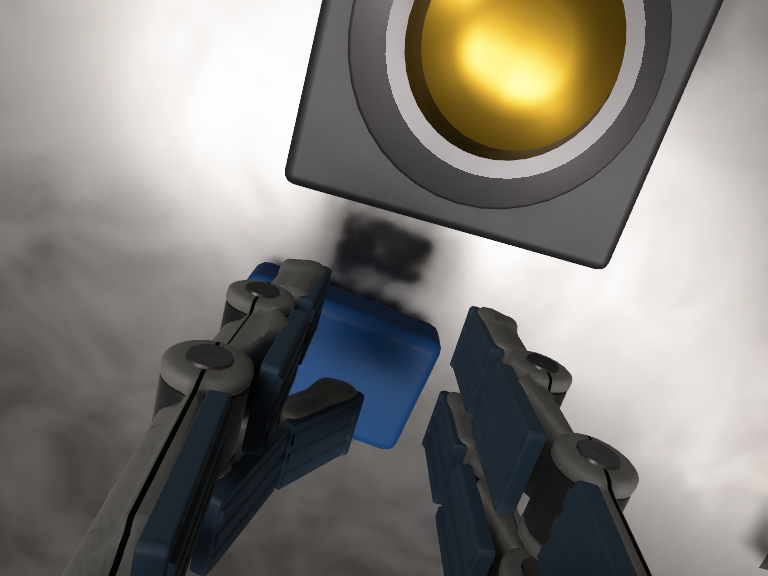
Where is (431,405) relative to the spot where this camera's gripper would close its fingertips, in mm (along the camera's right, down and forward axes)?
(21, 21, 87)

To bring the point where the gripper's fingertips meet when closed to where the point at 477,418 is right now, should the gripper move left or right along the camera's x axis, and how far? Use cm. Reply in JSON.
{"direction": "right", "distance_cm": 2.3}

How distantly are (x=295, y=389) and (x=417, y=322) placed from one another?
51 mm

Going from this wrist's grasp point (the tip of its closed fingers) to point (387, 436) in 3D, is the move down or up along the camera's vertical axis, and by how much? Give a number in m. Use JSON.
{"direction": "down", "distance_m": 0.028}

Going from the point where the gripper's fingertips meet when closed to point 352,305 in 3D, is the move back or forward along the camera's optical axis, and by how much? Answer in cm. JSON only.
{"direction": "forward", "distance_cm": 5.5}

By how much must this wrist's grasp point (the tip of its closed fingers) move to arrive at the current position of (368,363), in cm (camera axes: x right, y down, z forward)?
(-0.4, -0.1, 5.6)

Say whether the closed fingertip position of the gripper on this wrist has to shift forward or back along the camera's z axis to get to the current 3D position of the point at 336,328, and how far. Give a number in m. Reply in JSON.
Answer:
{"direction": "forward", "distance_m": 0.052}

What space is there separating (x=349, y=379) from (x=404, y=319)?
0.097ft

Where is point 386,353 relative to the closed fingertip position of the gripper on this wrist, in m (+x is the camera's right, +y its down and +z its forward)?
(0.002, -0.004, 0.055)

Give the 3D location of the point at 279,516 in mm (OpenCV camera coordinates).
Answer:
(-47, 102, 254)

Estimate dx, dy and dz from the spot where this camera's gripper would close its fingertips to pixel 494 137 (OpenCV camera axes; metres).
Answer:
(0.033, -0.071, 0.016)

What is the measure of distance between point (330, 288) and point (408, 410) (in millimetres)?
53

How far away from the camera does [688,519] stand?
0.25 metres

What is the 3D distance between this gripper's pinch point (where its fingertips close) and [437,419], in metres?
0.03

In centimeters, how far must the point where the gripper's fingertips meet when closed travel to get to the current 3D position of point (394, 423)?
6.8

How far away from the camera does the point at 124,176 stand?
0.670 feet

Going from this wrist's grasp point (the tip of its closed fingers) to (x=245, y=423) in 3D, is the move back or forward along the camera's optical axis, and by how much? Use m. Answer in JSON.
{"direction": "back", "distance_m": 0.020}

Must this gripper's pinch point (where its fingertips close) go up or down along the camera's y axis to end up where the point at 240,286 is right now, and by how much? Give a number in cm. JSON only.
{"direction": "up", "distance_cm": 2.8}

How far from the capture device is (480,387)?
138 millimetres

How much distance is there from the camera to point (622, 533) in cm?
8.2
